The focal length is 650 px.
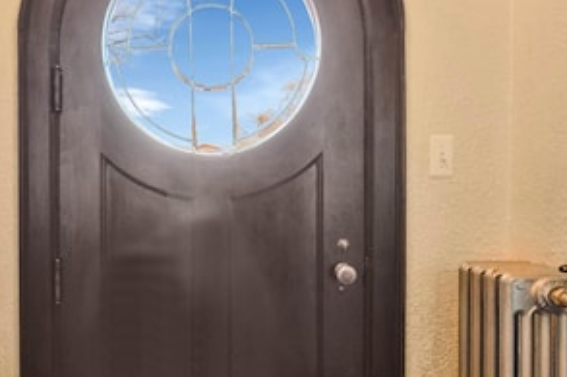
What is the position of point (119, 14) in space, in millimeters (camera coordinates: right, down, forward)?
(-494, -520, 1883)

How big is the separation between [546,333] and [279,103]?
0.93 meters

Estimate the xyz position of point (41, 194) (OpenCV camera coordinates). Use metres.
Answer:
(-0.71, 0.02, 1.83)

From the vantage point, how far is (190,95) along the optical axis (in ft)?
6.26

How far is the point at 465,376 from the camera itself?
1825mm

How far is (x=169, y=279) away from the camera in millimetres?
1899

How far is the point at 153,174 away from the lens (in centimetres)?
188

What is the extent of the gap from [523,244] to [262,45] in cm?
95

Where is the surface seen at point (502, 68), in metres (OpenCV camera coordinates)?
(0.63, -0.35, 2.02)

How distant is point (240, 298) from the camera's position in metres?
1.93

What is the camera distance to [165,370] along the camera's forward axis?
190cm

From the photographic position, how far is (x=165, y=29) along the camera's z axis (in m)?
1.90

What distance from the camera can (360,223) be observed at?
6.45 ft

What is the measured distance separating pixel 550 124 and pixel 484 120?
0.22 meters

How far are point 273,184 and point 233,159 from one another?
0.14 m

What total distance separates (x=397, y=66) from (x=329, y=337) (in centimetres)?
82

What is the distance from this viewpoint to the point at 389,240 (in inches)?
77.1

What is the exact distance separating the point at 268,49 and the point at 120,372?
3.49ft
